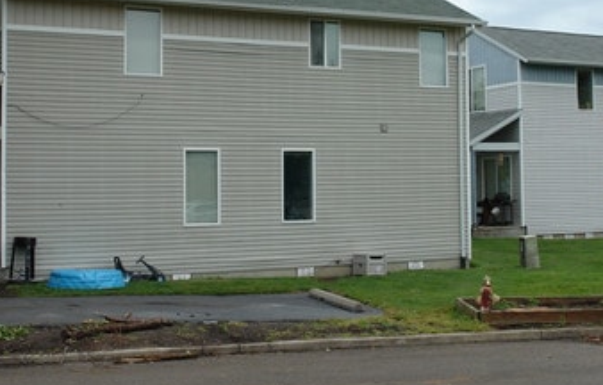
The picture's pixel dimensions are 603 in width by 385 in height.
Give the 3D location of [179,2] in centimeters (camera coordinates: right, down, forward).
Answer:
(-235, -366, 1826)

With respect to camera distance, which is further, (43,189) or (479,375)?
(43,189)

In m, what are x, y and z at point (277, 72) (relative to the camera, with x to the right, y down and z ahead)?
(-0.49, -2.47, 19.50)

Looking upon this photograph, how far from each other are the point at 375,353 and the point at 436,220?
9.86 meters

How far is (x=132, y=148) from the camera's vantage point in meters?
18.2

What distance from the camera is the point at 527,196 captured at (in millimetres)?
29310

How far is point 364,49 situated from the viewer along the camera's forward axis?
2038cm

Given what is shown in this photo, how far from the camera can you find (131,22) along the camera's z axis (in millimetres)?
18222

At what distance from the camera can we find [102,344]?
11.5 meters

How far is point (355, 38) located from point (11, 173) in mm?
7667

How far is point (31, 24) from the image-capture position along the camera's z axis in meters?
17.3

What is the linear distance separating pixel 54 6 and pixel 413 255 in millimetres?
9108

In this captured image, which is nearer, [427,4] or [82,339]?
[82,339]

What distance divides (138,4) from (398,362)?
33.0 feet

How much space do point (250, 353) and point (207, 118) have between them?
26.6ft

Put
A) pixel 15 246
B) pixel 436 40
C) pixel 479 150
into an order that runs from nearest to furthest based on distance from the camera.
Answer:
pixel 15 246 → pixel 436 40 → pixel 479 150

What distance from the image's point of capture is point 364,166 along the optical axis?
2036 cm

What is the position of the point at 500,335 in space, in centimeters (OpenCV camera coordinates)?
(262, 188, 1275)

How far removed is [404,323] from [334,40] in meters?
8.47

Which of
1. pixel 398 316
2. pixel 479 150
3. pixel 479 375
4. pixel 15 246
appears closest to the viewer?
pixel 479 375

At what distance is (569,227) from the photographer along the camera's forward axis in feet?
98.0

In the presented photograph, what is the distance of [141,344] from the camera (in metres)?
11.6

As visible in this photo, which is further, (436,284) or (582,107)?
(582,107)
